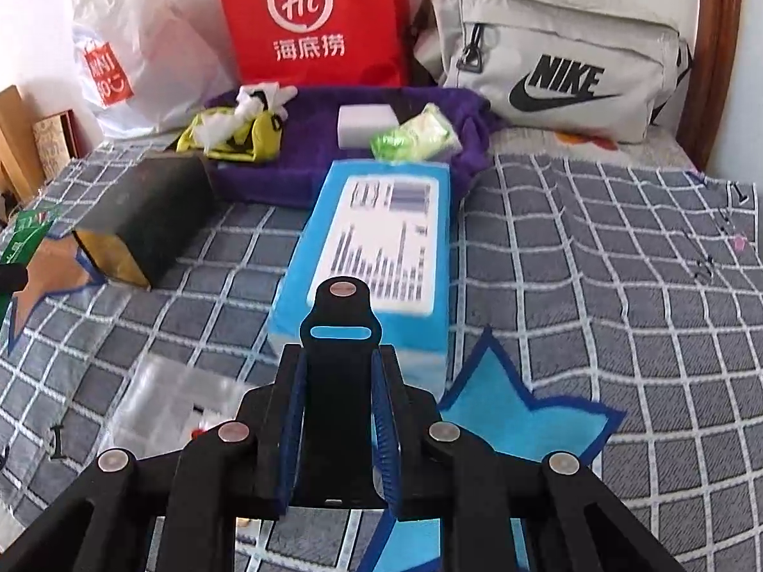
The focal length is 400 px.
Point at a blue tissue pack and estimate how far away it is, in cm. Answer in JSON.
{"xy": [378, 223], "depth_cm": 23.5}
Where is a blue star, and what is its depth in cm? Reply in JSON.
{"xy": [489, 400], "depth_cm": 20.1}
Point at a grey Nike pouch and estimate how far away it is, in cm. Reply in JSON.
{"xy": [549, 66], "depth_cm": 36.5}
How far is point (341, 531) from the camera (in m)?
0.162
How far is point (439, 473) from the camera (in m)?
0.068
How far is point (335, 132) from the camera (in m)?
0.438
